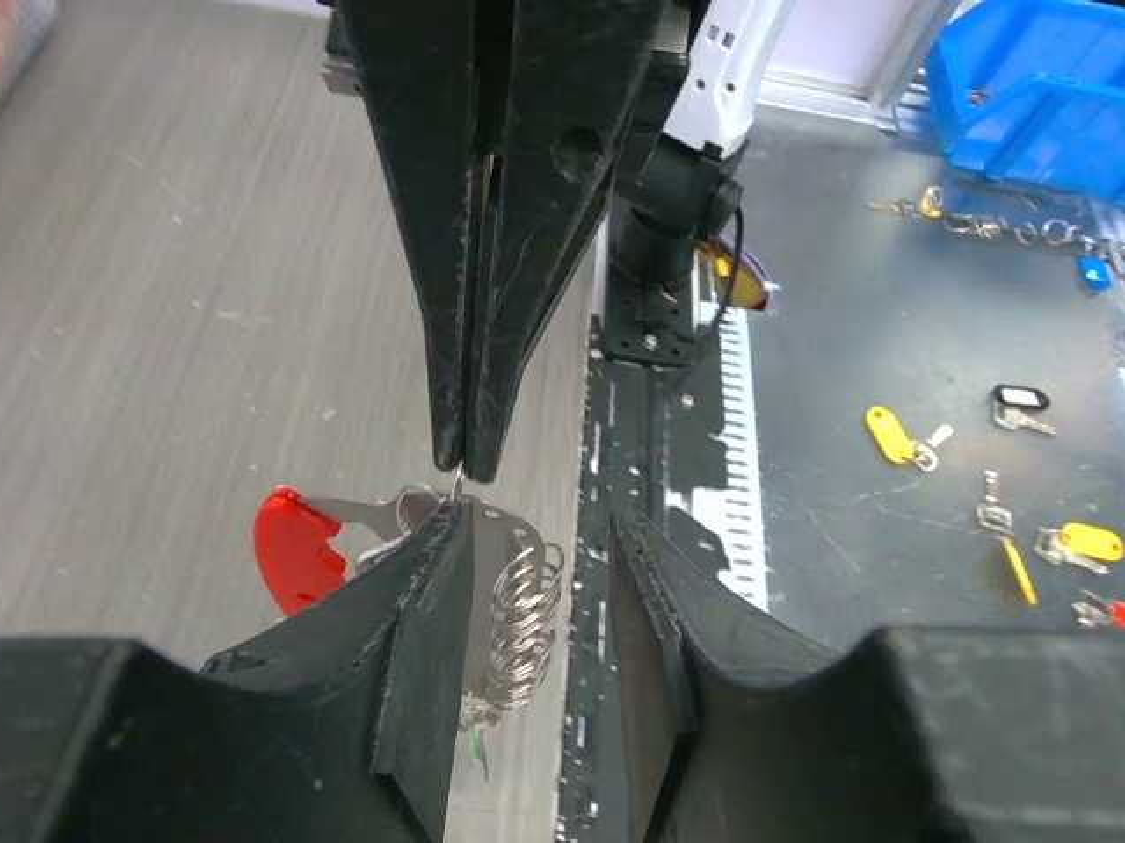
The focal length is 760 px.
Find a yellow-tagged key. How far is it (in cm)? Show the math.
Pixel: (893, 439)
Endpoints: (870, 408), (908, 461)
Apparent span = √((908 − 870)² + (461 − 408)²) = 65 px
Actual span ≈ 4.8 cm
Depth = focal length × actual span / apparent span = 760 × 4.8 / 65 = 56.1 cm
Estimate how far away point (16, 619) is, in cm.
42.4
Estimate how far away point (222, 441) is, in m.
0.50
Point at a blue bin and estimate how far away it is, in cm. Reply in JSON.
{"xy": [1080, 88], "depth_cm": 66.3}
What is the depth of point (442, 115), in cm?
12.0
